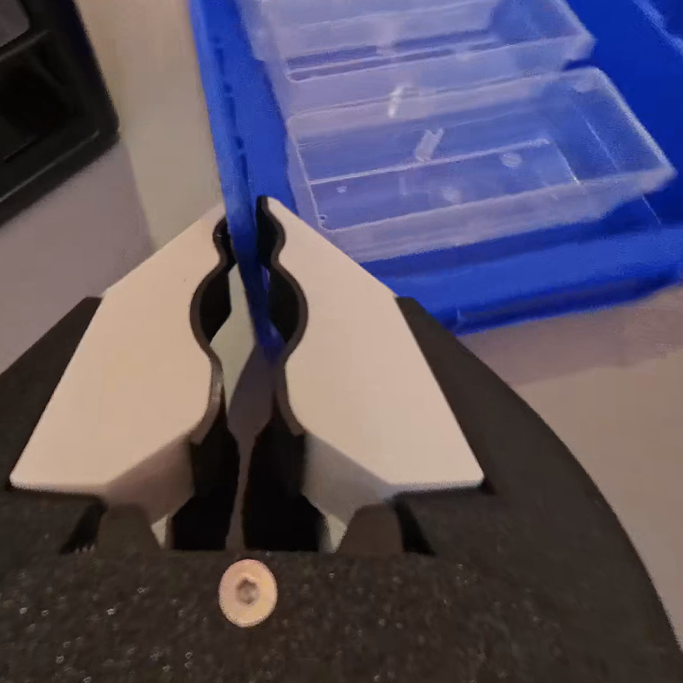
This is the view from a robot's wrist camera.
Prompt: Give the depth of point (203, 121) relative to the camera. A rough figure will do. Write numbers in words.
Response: twenty-three centimetres

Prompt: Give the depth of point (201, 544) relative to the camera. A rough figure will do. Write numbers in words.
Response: seventeen centimetres

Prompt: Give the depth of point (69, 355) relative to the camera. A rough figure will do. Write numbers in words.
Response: eight centimetres

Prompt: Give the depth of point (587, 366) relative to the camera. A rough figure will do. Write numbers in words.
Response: twenty-two centimetres

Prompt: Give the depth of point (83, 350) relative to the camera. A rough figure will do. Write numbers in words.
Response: eight centimetres

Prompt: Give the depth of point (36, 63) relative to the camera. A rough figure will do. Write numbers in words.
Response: sixteen centimetres

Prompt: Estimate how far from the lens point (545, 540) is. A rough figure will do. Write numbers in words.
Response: seven centimetres

